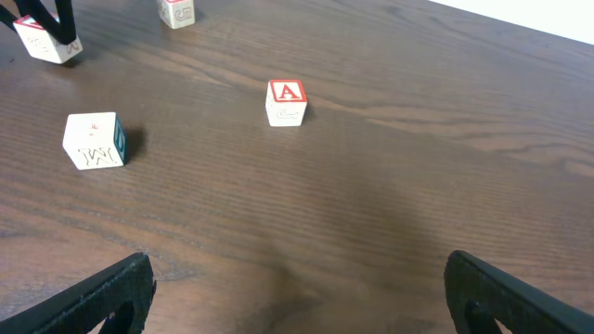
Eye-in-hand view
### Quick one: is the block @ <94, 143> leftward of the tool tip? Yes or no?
Yes.

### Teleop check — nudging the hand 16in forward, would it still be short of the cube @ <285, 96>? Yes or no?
No.

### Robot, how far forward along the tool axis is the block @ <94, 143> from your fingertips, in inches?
4.6in.

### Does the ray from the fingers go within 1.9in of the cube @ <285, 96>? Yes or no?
Yes.

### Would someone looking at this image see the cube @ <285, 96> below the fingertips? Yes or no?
No.

